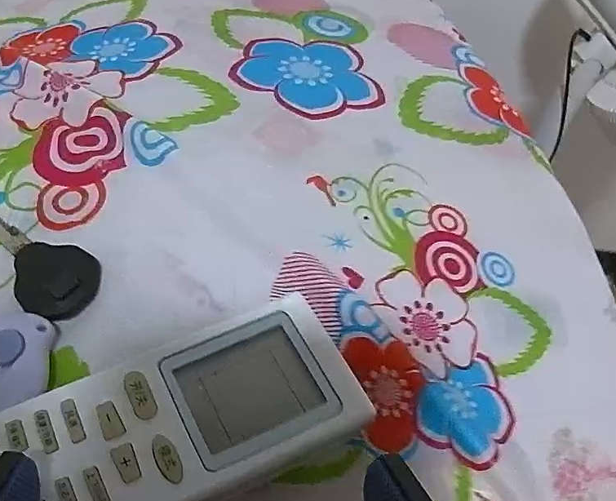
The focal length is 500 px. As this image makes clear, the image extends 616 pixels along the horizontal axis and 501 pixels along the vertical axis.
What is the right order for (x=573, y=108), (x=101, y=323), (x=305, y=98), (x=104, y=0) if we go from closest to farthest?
(x=101, y=323) → (x=305, y=98) → (x=104, y=0) → (x=573, y=108)

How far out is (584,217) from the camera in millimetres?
1038

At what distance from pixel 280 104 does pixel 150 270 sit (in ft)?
0.370

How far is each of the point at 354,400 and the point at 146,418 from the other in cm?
5.5

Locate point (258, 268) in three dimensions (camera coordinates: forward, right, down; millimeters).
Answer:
(174, -17, 6)

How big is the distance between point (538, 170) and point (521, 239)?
57 mm

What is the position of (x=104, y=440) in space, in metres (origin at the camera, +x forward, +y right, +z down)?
(0.111, -0.050, 0.047)

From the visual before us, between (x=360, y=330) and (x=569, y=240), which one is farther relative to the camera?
(x=569, y=240)

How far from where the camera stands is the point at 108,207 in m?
0.185

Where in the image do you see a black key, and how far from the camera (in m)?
[49,272], 0.158 m

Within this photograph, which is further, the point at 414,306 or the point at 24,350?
the point at 414,306

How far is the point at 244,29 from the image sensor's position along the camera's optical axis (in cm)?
29.0

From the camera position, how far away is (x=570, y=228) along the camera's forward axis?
0.707 feet

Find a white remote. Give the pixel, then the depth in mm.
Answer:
[170, 422], 117 mm

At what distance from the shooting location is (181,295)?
16.4 centimetres

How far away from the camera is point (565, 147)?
34.44 inches

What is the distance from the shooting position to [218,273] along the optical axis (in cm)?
17.1

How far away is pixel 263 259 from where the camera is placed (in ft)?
0.583

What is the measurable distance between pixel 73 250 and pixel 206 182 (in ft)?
0.197
